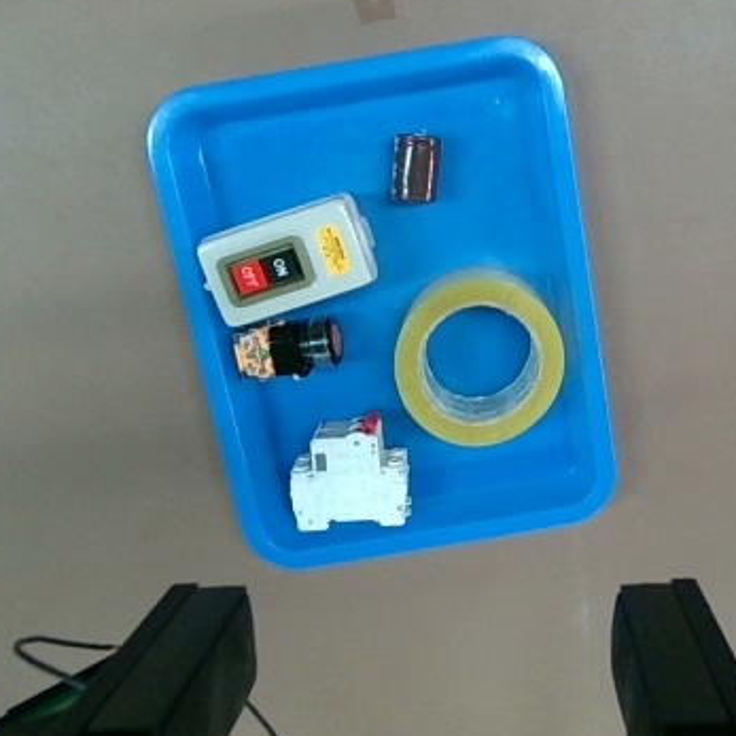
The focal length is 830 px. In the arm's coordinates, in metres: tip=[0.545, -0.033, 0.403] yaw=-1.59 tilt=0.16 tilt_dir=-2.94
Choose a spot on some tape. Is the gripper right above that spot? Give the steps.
Tape: pixel (491, 418)
Where the gripper would land: (450, 263)
Offset right in the image: about 0.025 m
Offset up in the image: about -0.097 m
Image right, in the arm's axes = (cos(yaw), sin(yaw)) = (cos(-1.59), sin(-1.59)) = (-0.019, -1.000)
Image up, in the arm's axes = (-sin(yaw), cos(yaw)) = (1.000, -0.019)
Move = offset right * image right + offset up * image up = 0.025 * (-0.019, -1.000) + (-0.097) * (1.000, -0.019) = (-0.097, -0.023) m
Target = tip + move = (0.545, -0.033) + (-0.097, -0.023) = (0.448, -0.056) m
Distance to move = sqrt((-0.097)^2 + (-0.023)^2) = 0.100 m
Lined up (within 0.02 m)? 0.100 >= 0.02, so no
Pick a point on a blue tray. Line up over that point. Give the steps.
Blue tray: pixel (247, 149)
Where the gripper would land: (450, 263)
Offset right in the image: about -0.133 m
Offset up in the image: about 0.079 m
Image right, in the arm's axes = (cos(yaw), sin(yaw)) = (cos(-1.59), sin(-1.59)) = (-0.019, -1.000)
Image up, in the arm's axes = (-sin(yaw), cos(yaw)) = (1.000, -0.019)
Move = offset right * image right + offset up * image up = -0.133 * (-0.019, -1.000) + 0.079 * (1.000, -0.019) = (0.082, 0.131) m
Target = tip + move = (0.545, -0.033) + (0.082, 0.131) = (0.627, 0.098) m
Distance to move = sqrt(0.082^2 + 0.131^2) = 0.155 m
Lined up before moving (within 0.02 m)? 0.155 >= 0.02, so no
